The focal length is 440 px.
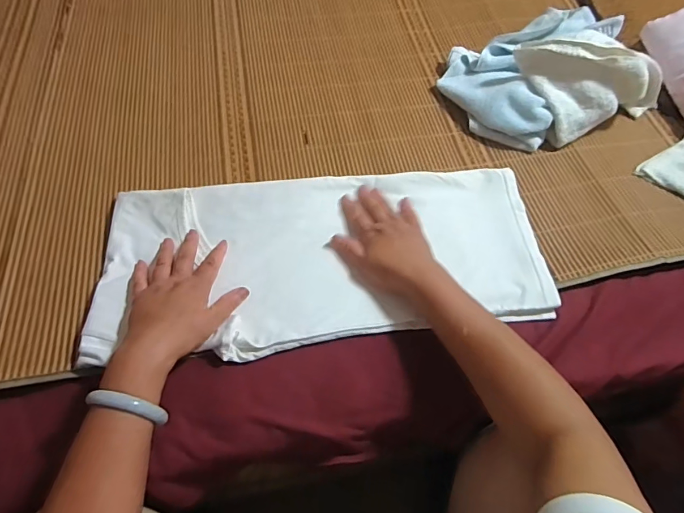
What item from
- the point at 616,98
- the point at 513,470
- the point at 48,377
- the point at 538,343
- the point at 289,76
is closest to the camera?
the point at 513,470

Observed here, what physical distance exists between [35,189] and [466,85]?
0.66m

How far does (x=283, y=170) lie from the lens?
648 millimetres

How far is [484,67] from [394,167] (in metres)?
0.24

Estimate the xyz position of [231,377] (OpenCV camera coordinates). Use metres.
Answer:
(-0.120, 0.131, 0.480)

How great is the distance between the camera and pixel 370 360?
501 mm

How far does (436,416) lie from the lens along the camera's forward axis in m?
0.52

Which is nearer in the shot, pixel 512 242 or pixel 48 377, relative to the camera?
pixel 48 377

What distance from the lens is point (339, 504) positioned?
75.7 cm

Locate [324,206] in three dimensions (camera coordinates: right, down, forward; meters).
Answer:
(-0.024, -0.068, 0.605)

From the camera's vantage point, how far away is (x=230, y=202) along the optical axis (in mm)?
592

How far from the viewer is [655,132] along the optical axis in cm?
70.9

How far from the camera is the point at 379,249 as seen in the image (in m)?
0.54

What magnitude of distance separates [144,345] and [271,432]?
0.519 feet

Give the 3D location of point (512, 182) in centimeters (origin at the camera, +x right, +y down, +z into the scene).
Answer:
(25.0, -10.9, 63.9)

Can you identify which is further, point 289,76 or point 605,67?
point 289,76

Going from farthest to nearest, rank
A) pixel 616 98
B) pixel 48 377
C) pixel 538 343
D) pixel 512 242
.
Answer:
1. pixel 616 98
2. pixel 512 242
3. pixel 538 343
4. pixel 48 377

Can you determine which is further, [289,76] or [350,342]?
[289,76]

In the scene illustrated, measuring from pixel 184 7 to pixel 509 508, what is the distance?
948 mm

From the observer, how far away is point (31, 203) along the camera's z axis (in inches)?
23.47

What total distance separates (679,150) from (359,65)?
535 millimetres

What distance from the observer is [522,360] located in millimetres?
418

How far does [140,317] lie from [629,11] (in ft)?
3.20
